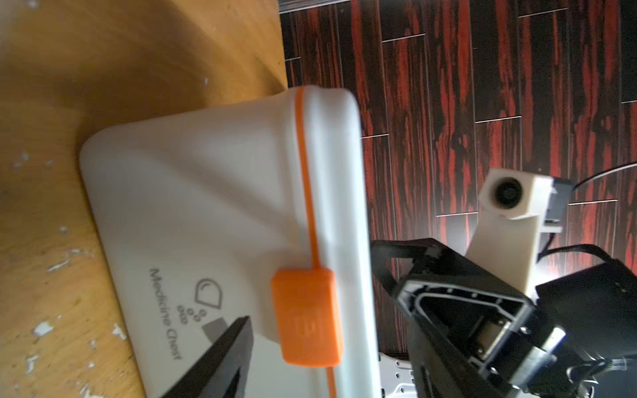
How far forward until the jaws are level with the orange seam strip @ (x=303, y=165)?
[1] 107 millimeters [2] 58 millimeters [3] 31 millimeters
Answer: 3
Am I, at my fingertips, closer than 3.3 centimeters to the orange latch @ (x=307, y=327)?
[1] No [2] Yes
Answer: 2
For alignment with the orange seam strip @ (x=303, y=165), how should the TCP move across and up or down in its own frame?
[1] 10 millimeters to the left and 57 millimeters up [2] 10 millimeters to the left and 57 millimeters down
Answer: 1
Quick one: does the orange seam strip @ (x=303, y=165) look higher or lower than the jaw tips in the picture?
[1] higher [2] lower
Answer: 1
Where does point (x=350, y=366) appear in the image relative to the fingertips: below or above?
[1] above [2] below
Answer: 2
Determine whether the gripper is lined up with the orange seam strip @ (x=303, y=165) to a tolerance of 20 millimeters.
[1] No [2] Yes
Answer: 1
